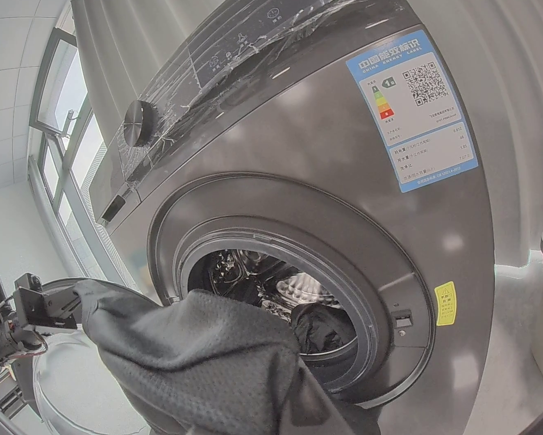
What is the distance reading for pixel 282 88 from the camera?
162 mm

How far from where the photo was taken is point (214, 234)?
25.9 cm

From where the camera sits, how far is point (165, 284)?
368mm

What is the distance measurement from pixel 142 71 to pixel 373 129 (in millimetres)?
1155

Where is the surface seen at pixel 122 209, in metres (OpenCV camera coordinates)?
(-0.261, -0.016, 0.325)

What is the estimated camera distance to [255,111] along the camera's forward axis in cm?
17.8

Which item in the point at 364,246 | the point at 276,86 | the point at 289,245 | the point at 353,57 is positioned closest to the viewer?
the point at 353,57

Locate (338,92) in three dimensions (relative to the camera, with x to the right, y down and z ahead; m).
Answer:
(0.052, -0.097, 0.147)

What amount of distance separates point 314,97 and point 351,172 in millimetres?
67

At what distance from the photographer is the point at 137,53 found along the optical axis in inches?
30.92

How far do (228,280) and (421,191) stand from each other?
1.920 ft

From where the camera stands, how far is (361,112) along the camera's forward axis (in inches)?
5.77

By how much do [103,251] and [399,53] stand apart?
2.939 metres

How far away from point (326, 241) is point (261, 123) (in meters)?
0.126

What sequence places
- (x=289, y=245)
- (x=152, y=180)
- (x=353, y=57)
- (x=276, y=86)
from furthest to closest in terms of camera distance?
(x=152, y=180) > (x=289, y=245) > (x=276, y=86) > (x=353, y=57)

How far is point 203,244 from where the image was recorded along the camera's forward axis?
0.270 meters

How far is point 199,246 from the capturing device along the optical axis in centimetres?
27.5

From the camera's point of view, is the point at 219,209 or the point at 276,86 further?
the point at 219,209

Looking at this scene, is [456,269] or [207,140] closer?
[456,269]

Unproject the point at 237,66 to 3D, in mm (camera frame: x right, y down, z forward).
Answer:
(-28, -130, 160)

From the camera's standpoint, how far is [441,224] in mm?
146

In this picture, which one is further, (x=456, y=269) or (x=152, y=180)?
(x=152, y=180)

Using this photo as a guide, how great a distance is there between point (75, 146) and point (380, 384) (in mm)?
2833
